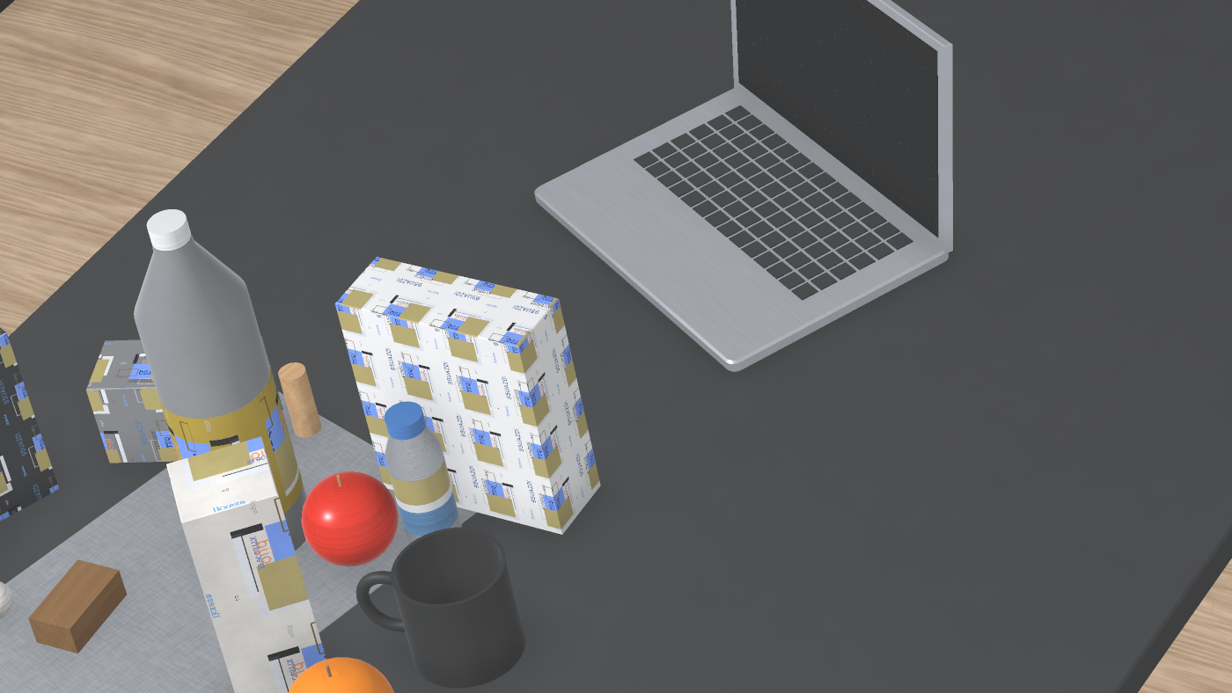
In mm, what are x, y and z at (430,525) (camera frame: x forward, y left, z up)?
(3096, 143, -139)

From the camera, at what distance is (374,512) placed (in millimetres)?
3073

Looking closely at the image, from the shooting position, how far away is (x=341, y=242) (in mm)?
3444

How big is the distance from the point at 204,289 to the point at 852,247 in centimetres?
59.4

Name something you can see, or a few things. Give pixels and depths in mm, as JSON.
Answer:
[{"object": "block", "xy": [77, 606], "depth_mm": 3090}, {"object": "cylinder", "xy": [299, 399], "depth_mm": 3220}]

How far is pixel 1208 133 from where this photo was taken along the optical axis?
3.360 m

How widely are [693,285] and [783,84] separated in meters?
0.229

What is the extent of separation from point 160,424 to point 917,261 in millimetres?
630

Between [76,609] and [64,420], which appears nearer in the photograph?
[76,609]

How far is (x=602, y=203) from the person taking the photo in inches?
134.04

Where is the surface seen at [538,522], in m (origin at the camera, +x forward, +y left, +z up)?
(3.105, 0.060, -0.137)

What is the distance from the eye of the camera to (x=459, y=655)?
2.965 metres

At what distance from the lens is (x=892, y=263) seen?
3275 mm

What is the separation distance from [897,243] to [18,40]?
1.975 m

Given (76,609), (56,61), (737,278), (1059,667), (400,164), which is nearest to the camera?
(1059,667)

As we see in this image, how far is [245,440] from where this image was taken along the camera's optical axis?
3055 mm

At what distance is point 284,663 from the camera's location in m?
2.964

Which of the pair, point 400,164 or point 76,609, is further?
point 400,164
